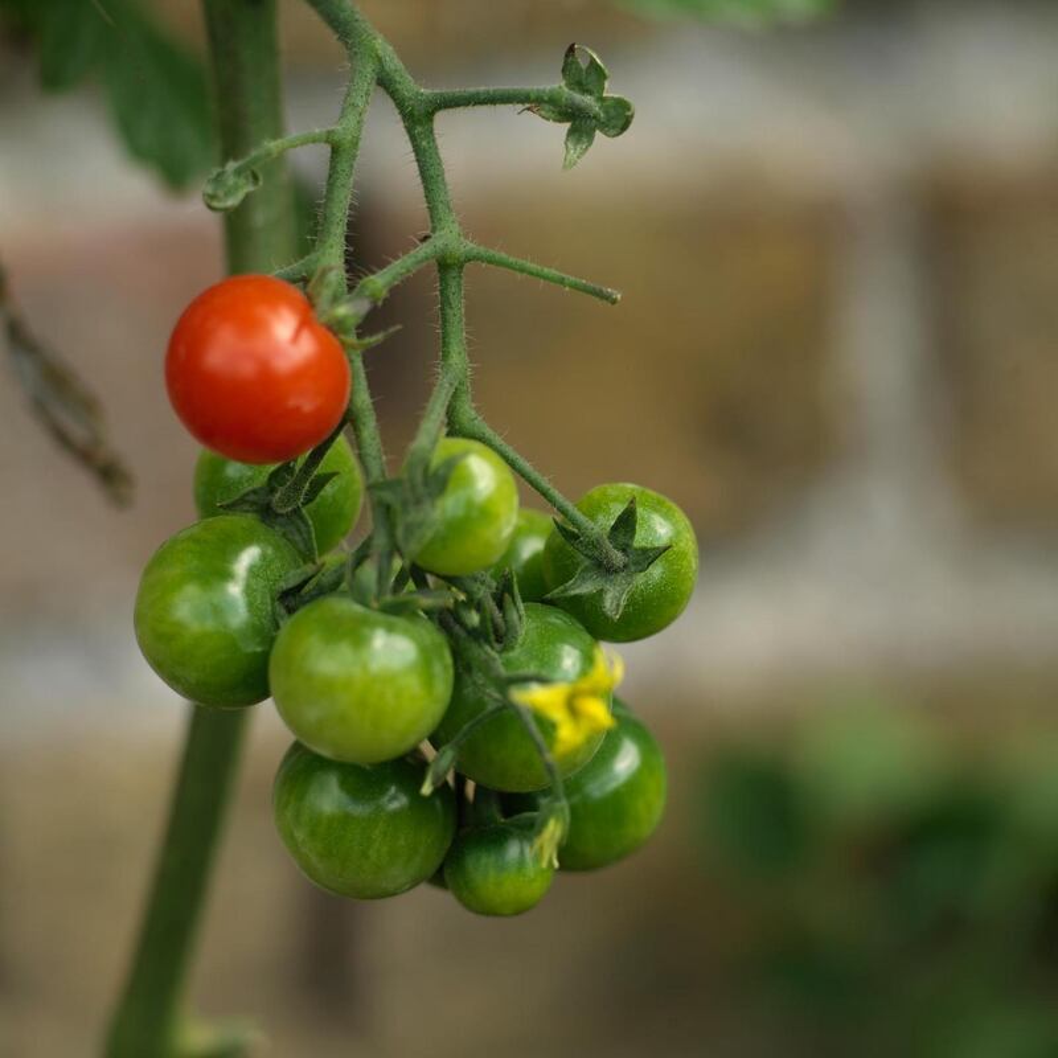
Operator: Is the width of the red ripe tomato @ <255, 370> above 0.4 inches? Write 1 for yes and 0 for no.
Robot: 1
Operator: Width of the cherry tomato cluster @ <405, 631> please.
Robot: Maybe 2.5 inches.
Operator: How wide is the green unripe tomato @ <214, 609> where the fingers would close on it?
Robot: Something like 1.0 inches.
